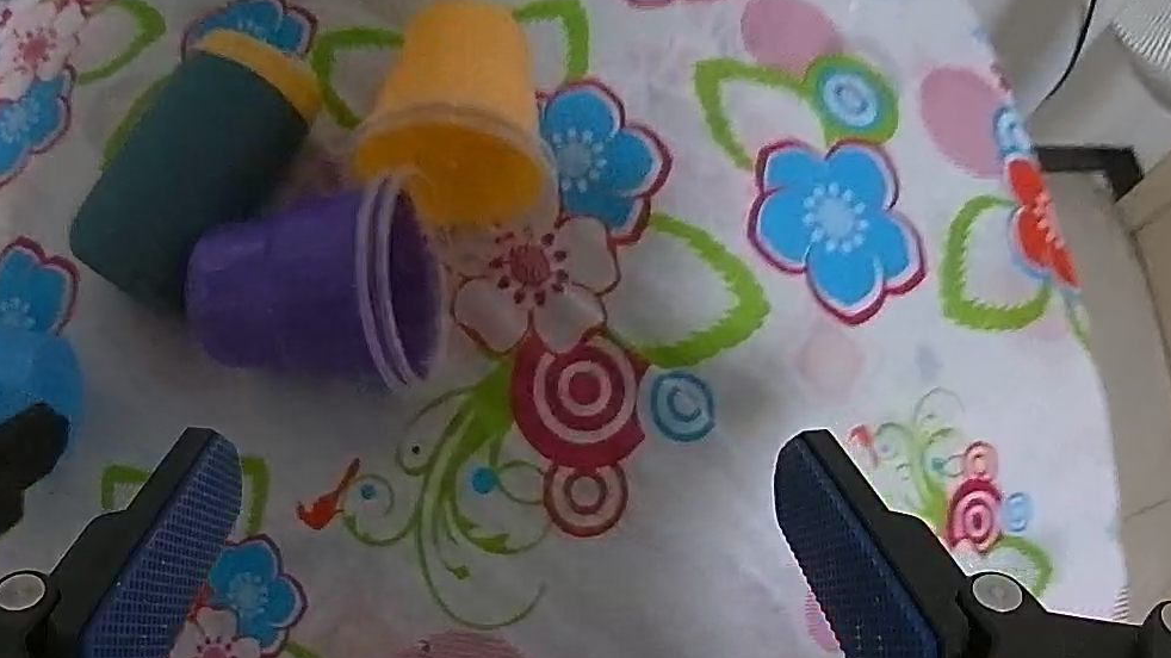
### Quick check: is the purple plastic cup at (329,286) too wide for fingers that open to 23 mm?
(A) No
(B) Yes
(B)

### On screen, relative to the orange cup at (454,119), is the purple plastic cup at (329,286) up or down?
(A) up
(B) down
(B)

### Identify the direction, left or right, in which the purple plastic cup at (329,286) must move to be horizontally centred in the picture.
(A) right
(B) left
(A)

